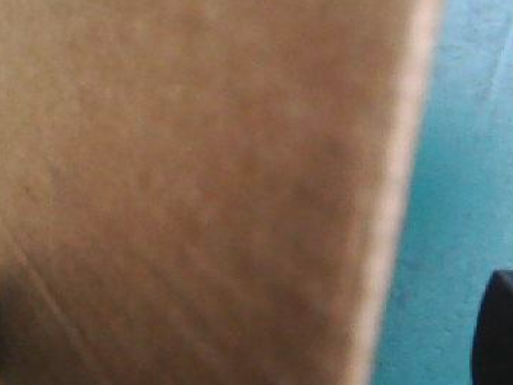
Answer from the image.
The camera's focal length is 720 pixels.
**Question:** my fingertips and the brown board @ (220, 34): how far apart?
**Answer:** Approximately 2.5 in.

